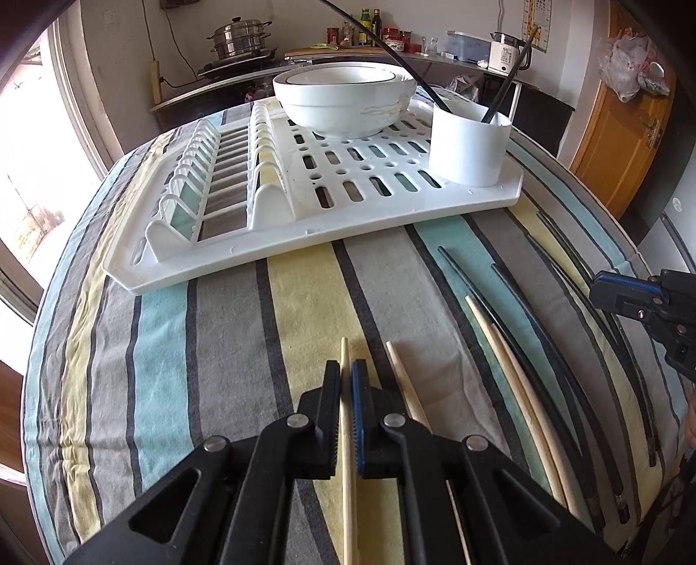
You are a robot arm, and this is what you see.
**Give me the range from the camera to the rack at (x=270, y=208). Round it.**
From the viewpoint of this photo, the rack at (x=270, y=208) is 16cm away.

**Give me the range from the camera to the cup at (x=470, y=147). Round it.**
From the viewpoint of this photo, the cup at (x=470, y=147) is 16cm away.

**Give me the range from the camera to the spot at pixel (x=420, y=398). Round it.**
From the viewpoint of this photo, the spot at pixel (x=420, y=398) is 12cm away.

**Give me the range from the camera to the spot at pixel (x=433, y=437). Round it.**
From the viewpoint of this photo, the spot at pixel (x=433, y=437) is 7cm away.

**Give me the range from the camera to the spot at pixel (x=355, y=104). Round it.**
From the viewpoint of this photo, the spot at pixel (x=355, y=104) is 19cm away.

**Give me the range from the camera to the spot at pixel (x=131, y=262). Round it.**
From the viewpoint of this photo, the spot at pixel (x=131, y=262) is 16cm away.

